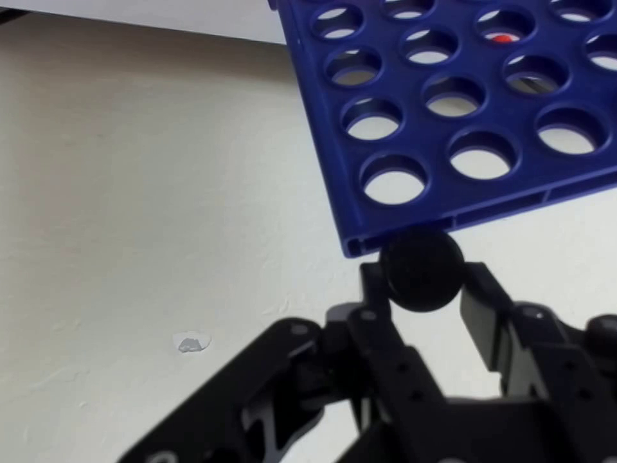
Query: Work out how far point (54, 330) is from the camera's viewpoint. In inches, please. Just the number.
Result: 10.3
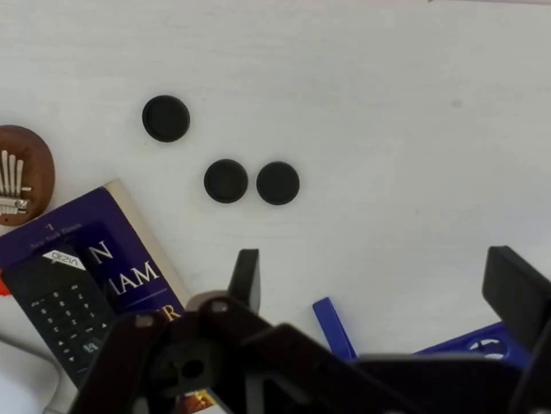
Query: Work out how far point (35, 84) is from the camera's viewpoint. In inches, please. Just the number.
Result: 11.8
